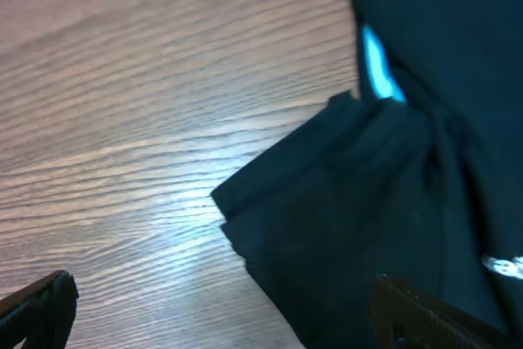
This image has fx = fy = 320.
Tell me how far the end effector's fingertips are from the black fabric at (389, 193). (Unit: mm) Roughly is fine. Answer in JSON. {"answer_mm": 176}
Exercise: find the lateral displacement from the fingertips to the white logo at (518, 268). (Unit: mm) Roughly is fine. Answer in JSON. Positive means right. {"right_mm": 187}
